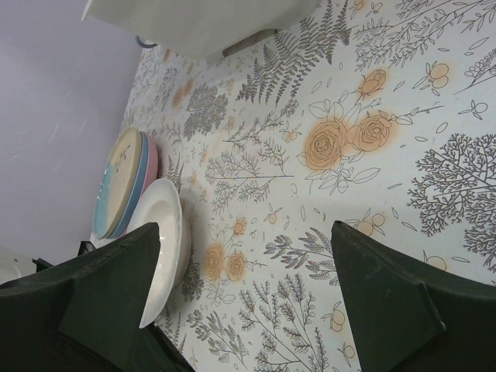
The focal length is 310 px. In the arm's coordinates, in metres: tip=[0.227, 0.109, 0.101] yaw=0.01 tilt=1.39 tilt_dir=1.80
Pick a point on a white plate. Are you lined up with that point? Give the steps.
White plate: at (159, 205)
Where the gripper would land if lowered straight down: (350, 253)
Offset right in the image ≈ -0.260 m
Offset up in the image ≈ 0.102 m
Image right, in the arm's axes = (cos(yaw), sin(yaw)) = (cos(0.01), sin(0.01)) = (1.000, 0.010)
Image up, in the arm's axes = (-sin(yaw), cos(yaw)) = (-0.010, 1.000)
Move = offset right × image right + offset up × image up = -0.260 × (1.000, 0.010) + 0.102 × (-0.010, 1.000) = (-0.261, 0.099) m
New position = tip + move = (0.227, 0.109) + (-0.261, 0.099) = (-0.034, 0.208) m
Distance to move = √((-0.261)² + 0.099²) = 0.279 m
Lined up (within 0.02 m)? 0.279 ≥ 0.02, so no
